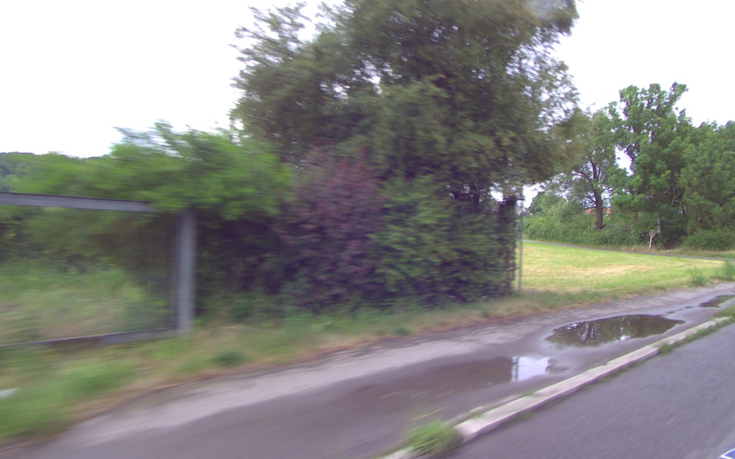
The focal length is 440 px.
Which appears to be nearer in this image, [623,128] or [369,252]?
[369,252]

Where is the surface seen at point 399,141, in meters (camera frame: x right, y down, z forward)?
(0.58, -1.49, 7.86)

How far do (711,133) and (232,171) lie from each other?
52.7 metres

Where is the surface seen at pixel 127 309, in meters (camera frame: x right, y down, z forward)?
(-3.11, 1.01, 5.83)

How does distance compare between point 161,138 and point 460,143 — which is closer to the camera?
point 161,138

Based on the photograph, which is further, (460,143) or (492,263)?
(492,263)

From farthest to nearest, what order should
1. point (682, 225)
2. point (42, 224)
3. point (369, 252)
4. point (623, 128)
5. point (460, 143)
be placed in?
point (623, 128) > point (682, 225) > point (460, 143) > point (369, 252) > point (42, 224)

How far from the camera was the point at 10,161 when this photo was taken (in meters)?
5.40

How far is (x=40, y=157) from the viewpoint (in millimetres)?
5656

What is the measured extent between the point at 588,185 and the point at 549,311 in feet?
154

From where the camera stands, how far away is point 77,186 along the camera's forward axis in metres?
6.06

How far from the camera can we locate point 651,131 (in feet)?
148

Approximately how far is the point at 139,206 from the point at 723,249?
140 feet

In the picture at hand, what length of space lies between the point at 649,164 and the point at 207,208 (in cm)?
4668

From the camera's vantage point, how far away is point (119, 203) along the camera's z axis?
538 cm

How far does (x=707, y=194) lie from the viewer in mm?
37367

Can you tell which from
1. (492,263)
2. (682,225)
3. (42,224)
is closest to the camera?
(42,224)

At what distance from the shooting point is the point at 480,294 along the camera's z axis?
926 centimetres

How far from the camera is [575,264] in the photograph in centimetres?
2257

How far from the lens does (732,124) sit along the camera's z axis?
43.7 metres

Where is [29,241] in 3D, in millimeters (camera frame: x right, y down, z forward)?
(-3574, 124, 4790)

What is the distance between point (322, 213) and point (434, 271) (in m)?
2.80

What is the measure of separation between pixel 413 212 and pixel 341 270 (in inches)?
67.4
